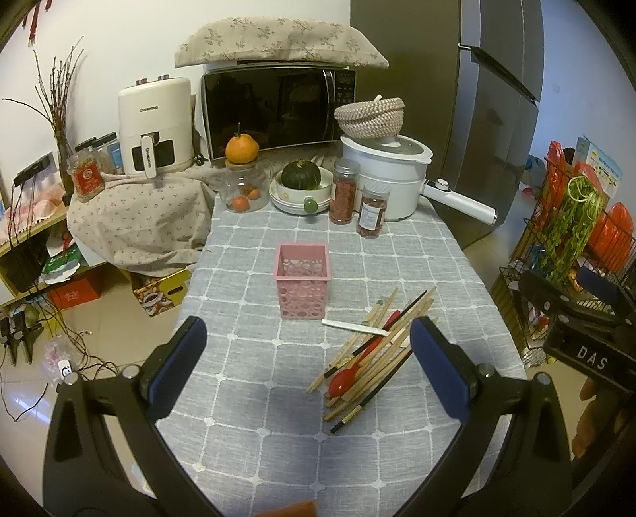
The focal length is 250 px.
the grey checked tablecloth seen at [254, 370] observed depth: 31 cm.
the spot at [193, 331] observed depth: 9 cm.
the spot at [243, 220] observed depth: 58 cm.
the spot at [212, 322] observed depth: 37 cm.
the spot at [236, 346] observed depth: 34 cm.
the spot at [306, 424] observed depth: 25 cm.
